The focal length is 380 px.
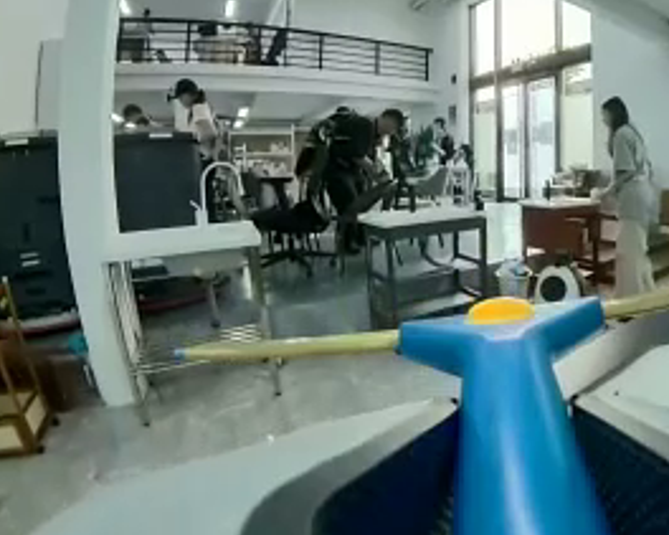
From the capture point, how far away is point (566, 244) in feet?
7.71

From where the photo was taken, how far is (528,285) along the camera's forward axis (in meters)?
2.59

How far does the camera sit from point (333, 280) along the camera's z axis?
9.451 ft

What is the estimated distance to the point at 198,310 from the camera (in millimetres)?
2457

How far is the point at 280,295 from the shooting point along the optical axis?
8.710 ft

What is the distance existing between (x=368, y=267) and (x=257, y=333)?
0.77 metres

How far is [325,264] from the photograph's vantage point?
10.675ft

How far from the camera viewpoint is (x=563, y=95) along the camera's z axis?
475.8 cm

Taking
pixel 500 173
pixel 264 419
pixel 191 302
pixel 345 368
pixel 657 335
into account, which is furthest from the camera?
pixel 500 173

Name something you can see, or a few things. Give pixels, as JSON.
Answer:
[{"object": "blade", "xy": [307, 346]}]

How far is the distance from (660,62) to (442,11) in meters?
4.63

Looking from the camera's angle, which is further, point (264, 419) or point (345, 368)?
point (345, 368)

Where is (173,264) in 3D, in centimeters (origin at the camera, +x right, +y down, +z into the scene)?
(-72.8, -0.2, 185.3)

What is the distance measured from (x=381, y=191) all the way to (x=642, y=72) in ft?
13.18

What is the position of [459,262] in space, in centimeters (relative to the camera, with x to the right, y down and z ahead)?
(84.6, -2.5, 257.5)

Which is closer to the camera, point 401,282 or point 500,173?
point 401,282

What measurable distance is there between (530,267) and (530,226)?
0.33 m

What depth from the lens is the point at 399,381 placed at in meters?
2.01
